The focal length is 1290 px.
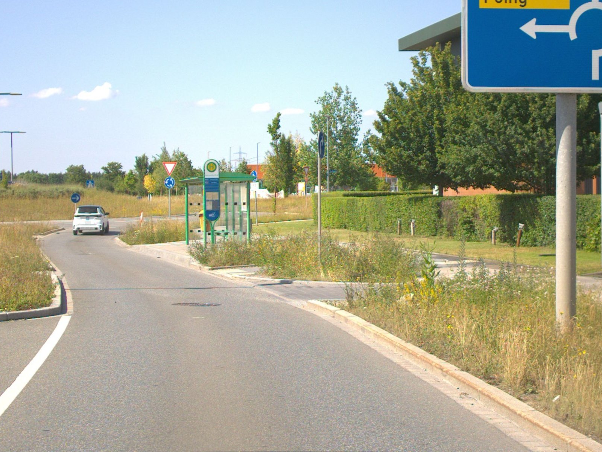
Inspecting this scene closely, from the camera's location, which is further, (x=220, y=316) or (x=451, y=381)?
(x=220, y=316)

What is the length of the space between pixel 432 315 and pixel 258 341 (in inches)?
79.1

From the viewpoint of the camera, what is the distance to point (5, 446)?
323 inches

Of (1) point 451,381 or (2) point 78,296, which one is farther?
(2) point 78,296

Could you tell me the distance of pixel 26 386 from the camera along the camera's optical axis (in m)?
11.0

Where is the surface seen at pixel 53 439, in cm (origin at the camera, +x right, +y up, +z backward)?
(-165, -141, -857)

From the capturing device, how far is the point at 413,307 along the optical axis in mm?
15898

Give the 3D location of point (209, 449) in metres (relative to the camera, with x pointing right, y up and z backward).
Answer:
(-0.58, -1.40, -8.14)

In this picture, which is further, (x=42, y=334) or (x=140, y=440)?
(x=42, y=334)

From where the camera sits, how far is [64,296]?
20.1m

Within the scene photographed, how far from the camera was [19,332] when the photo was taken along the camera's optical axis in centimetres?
1550

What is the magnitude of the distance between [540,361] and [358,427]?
2042 millimetres

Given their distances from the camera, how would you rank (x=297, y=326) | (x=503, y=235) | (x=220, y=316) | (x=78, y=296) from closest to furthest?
(x=297, y=326) < (x=220, y=316) < (x=78, y=296) < (x=503, y=235)

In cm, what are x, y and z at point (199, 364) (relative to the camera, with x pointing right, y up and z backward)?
(-99, -133, -1251)

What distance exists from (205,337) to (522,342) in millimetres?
5366

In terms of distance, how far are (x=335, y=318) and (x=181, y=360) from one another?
17.5 feet

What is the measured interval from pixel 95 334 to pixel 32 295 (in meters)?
2.63

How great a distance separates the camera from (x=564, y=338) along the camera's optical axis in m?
10.7

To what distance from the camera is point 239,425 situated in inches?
360

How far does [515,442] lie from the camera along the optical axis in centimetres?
858

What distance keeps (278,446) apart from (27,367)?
461 centimetres

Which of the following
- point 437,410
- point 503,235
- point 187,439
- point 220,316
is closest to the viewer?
point 187,439

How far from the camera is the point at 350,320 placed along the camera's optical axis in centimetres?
1744
